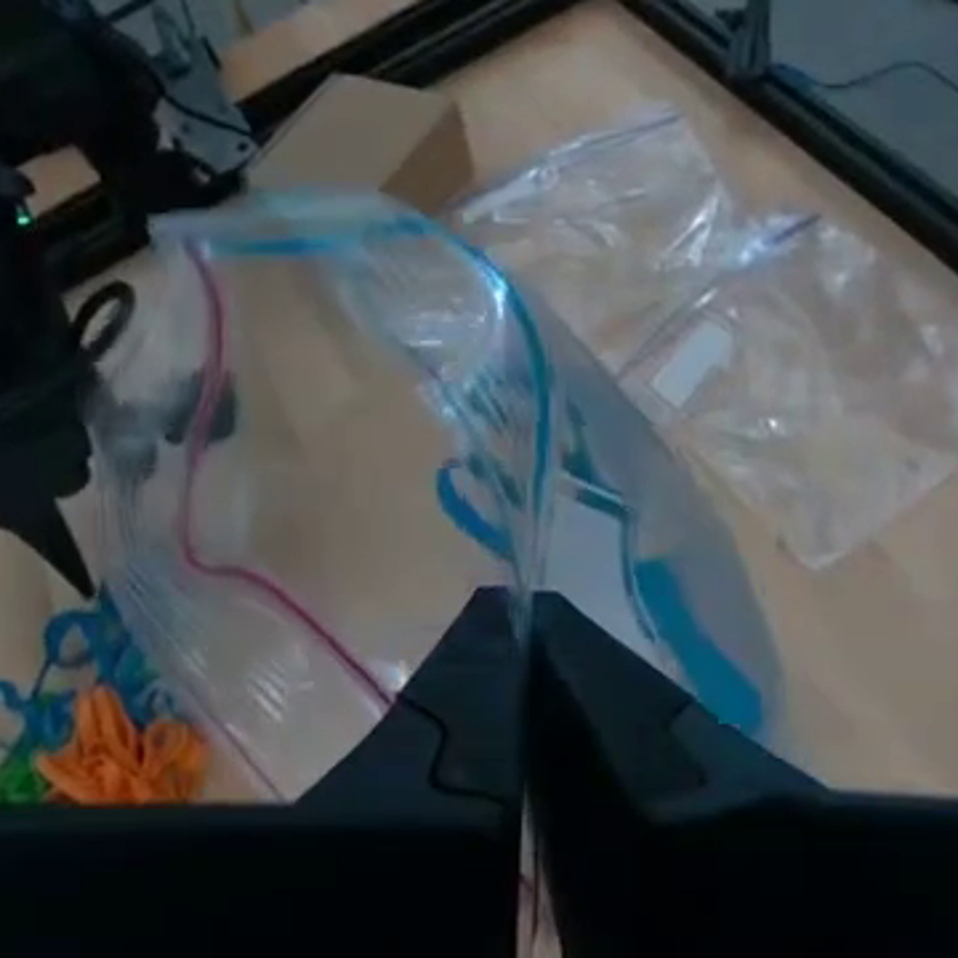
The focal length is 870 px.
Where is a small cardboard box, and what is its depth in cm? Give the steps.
Location: (376, 134)
Endpoints: (283, 128), (469, 157)
Size in the image = √((469 - 283)² + (157 - 128)²) = 188 px
Actual size ≈ 12.4 cm
Distance from the camera = focal length × actual size / size in the image = 870 × 12.4 / 188 = 57.4 cm
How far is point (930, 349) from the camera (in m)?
0.419
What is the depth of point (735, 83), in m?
0.534
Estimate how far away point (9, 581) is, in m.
0.512
